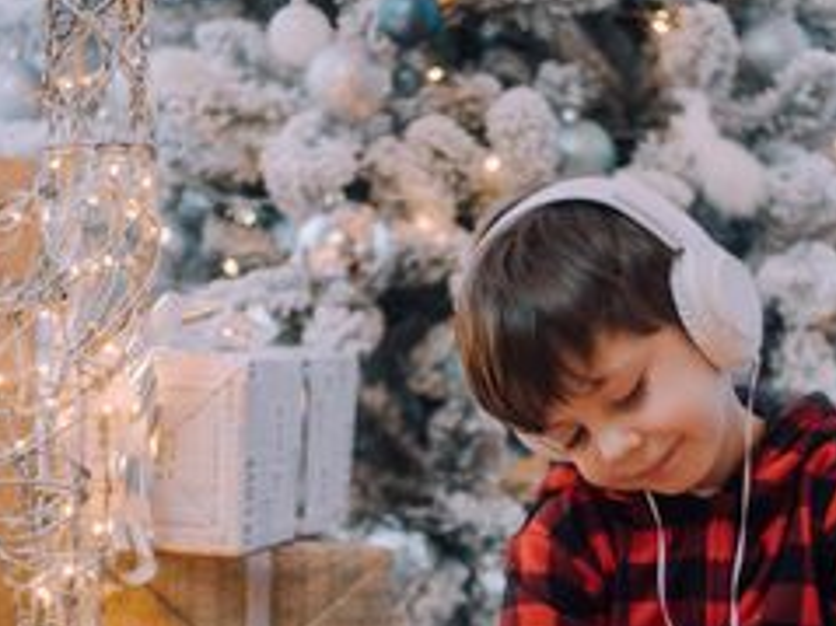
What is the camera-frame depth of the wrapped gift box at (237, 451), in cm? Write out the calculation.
Edge pixels: (228, 349), (228, 556)
Real span across the view: about 20.5 cm
Span in pixels = 556 - 349 = 207 px
Focal length: about 2130 px
Distance from the camera = focal length * real span / span in pixels = 2130 * 20.5 / 207 = 210.9 cm
